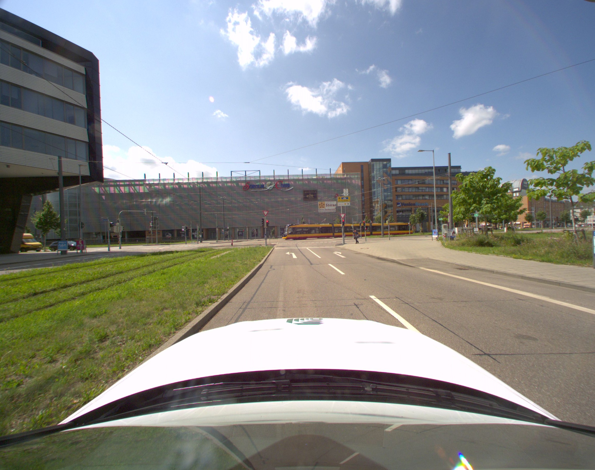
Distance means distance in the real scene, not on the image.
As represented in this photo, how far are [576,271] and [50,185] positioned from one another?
40774 mm

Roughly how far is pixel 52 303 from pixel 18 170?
94.3 feet

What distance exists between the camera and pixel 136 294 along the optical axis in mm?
5535

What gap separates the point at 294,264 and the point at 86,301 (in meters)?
7.83

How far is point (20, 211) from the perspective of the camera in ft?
80.4

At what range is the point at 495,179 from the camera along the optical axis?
643 inches

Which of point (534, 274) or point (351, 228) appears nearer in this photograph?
point (534, 274)

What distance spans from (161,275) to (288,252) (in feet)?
38.3

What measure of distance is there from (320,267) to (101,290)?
7514 millimetres

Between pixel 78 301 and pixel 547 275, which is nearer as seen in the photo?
pixel 78 301

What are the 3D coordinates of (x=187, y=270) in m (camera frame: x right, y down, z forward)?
(-4.47, 1.42, 8.72)

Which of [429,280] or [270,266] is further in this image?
[270,266]

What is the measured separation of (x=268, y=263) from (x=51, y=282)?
7.68 m

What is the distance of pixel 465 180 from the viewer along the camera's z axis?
1720 centimetres

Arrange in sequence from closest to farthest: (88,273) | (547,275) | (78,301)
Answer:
(78,301) < (547,275) < (88,273)

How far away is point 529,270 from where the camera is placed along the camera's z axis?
7584 millimetres

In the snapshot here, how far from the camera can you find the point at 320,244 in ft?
96.2

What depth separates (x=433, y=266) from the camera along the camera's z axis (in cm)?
995

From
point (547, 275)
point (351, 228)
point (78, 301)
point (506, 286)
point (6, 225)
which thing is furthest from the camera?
point (351, 228)

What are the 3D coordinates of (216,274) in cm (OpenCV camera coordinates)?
(-310, 147, 810)

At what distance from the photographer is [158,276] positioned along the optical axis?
7480 millimetres

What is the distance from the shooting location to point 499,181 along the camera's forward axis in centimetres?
1677

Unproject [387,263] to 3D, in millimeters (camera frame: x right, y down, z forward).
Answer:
(4303, 1472, 11190)
